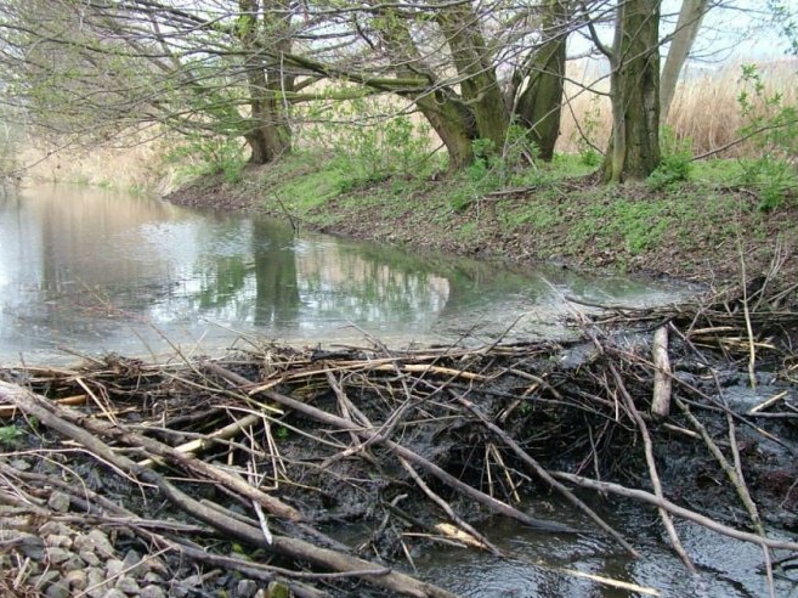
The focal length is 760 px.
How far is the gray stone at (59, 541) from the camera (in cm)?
314.2
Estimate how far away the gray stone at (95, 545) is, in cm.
322.0
